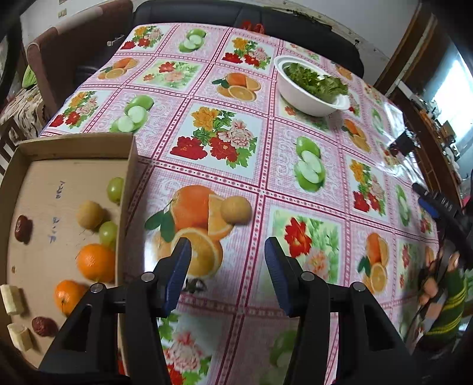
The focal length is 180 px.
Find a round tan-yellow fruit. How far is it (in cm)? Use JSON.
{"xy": [235, 209], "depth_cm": 15.6}
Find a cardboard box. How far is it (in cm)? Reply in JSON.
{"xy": [81, 170], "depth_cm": 15.8}
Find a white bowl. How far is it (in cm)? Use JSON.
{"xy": [296, 95], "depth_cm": 23.0}
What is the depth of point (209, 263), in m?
0.152
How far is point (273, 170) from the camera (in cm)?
20.6
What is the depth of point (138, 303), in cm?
5.7
